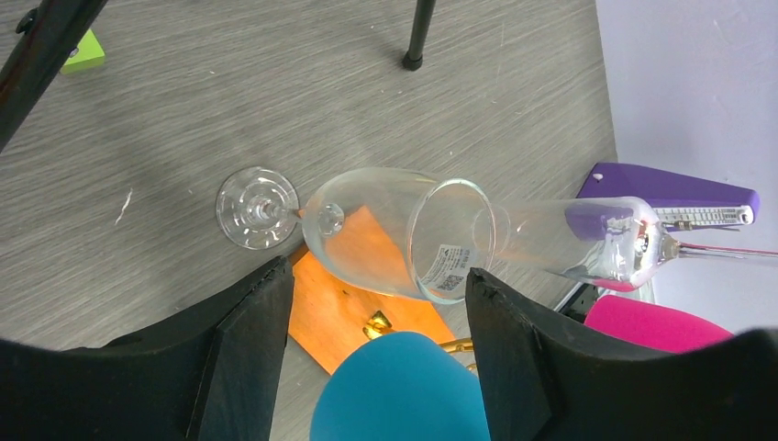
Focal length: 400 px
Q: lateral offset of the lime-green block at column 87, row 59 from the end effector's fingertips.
17.1 centimetres left
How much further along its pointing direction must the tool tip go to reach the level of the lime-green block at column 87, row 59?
13.7 centimetres
